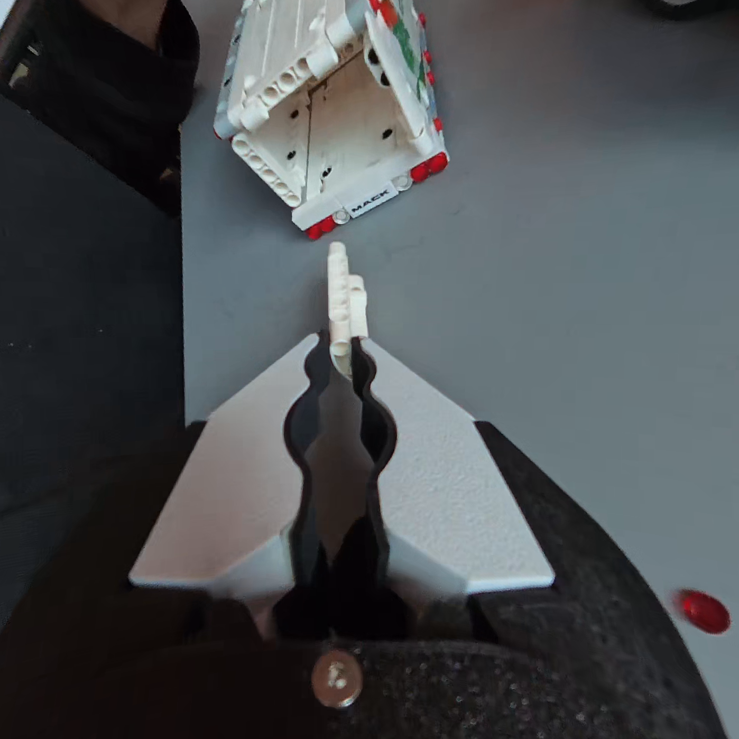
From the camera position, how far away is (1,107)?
0.827ft

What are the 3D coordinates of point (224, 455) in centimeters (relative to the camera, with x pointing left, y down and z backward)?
(3.0, 1.8, -8.4)

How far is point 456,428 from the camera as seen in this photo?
9.4cm

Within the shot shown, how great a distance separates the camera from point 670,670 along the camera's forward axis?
0.055 metres

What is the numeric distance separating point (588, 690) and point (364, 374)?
85 millimetres

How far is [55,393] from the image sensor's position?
211 mm

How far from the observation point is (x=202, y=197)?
0.292 metres

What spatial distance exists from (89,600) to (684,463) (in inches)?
5.21

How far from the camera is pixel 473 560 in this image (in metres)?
0.067

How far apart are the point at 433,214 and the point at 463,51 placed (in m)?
0.081

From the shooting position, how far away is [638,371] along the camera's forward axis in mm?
124

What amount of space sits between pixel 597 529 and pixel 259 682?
58 millimetres

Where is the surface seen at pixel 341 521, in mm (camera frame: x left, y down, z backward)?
(11, 58, -160)

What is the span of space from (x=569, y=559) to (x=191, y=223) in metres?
0.300

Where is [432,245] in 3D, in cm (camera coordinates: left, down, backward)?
(-2.5, -5.0, -17.6)

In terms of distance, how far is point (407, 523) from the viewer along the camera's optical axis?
72 mm

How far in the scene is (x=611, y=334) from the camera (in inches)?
5.16

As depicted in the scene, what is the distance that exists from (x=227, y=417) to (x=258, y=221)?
0.183 meters
